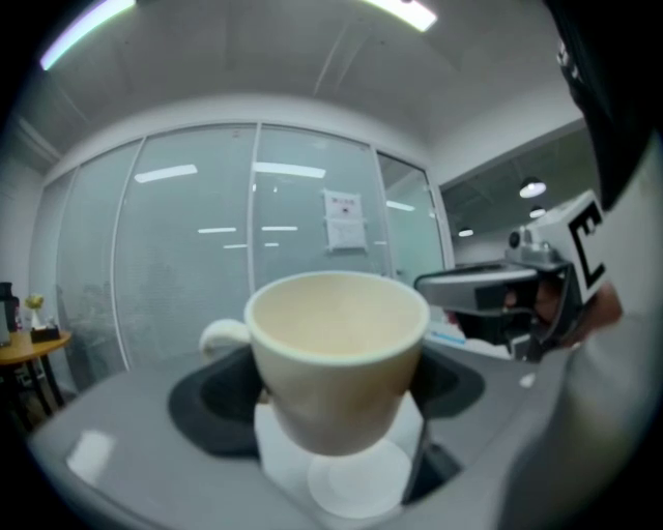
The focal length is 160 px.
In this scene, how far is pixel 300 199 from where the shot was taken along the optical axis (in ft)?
3.33

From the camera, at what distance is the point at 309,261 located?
1.00 m

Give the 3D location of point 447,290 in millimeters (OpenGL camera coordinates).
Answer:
(95, -20, -113)

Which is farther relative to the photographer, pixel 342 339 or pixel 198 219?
pixel 198 219

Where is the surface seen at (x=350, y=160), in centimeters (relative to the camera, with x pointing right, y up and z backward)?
(15.1, 92.0, -120.9)

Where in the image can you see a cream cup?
[338,353]

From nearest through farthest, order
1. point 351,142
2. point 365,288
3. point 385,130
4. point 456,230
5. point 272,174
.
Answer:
point 365,288
point 272,174
point 351,142
point 385,130
point 456,230

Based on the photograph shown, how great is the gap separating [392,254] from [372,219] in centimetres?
32.6

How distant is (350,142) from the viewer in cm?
123.6

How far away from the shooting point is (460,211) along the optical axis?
416.4 centimetres

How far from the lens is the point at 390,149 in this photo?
4.650ft

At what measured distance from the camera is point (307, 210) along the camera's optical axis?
102.6 centimetres

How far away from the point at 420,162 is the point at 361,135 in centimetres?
86.5

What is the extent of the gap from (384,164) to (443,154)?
37.83 inches

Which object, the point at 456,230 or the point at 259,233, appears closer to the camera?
the point at 259,233

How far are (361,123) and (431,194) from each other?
1.17 m

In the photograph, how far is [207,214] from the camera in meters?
0.78

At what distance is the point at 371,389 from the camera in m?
0.07

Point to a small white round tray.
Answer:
[357,478]
